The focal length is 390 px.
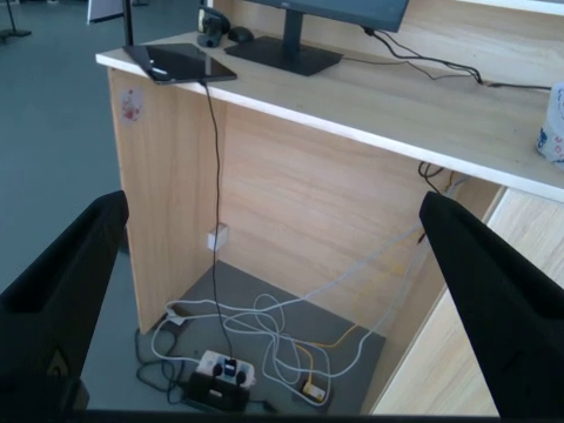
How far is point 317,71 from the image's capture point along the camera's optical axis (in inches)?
32.01

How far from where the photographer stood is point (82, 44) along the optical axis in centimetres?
318.5

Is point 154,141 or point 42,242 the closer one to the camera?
point 154,141

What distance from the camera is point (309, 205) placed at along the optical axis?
127.0cm

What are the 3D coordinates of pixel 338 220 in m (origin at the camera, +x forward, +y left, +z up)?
(1.252, -0.181, -0.028)

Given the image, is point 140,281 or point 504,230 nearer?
point 504,230

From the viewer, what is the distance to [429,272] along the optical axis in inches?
36.45

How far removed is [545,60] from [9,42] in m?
3.652

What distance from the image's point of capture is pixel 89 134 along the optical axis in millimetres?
2169

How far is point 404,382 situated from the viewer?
0.830 metres

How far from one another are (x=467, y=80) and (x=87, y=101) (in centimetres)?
233.2

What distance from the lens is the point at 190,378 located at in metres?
1.153

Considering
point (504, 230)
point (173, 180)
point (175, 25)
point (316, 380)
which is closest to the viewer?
point (504, 230)

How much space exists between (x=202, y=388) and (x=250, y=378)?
0.150 m

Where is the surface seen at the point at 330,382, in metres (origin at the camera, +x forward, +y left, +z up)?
(1.259, -0.157, -0.551)

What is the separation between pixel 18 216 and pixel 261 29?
4.294 feet

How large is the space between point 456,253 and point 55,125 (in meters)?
2.546

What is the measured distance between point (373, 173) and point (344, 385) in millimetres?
684

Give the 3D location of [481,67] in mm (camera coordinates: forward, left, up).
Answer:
(913, -446, 324)

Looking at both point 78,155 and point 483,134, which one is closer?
point 483,134

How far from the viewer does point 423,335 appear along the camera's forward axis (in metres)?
0.747

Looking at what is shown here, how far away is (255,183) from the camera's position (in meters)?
1.326

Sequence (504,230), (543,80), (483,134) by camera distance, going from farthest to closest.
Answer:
(543,80), (483,134), (504,230)
